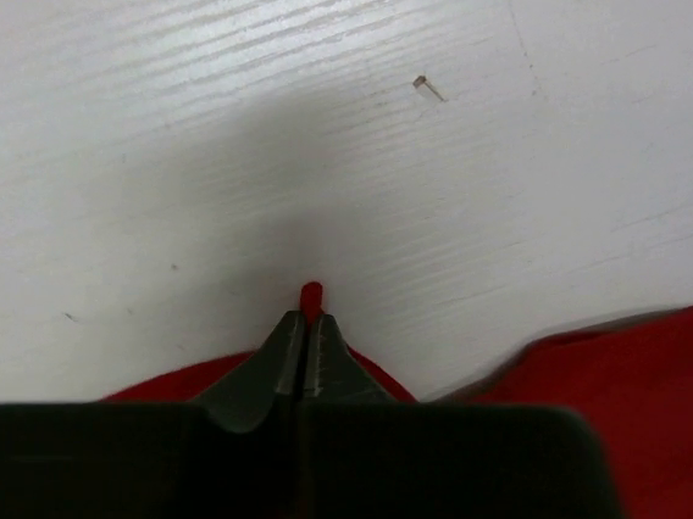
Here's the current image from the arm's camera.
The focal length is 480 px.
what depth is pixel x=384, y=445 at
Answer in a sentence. I'd estimate 3.3 centimeters.
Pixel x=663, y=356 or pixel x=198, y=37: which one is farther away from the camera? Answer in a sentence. Pixel x=663, y=356 lies farther out.
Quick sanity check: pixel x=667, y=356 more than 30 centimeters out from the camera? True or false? false
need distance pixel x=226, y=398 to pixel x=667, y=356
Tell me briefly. Somewhere around 14.8 centimeters.
